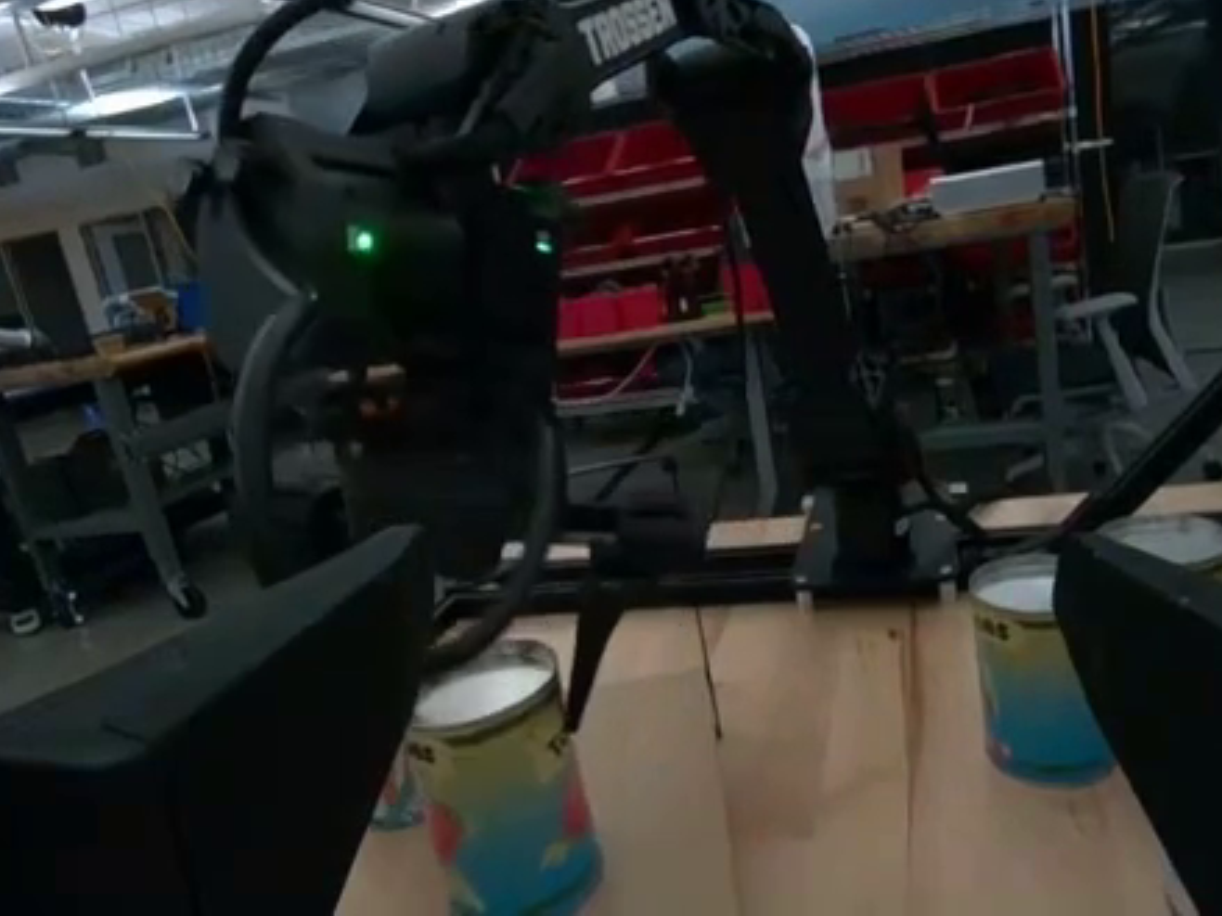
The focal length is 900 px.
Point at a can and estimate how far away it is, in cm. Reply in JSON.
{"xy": [491, 753], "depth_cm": 34.2}
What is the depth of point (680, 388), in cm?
347.9
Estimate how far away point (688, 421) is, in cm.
352.7
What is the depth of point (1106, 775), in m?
0.457
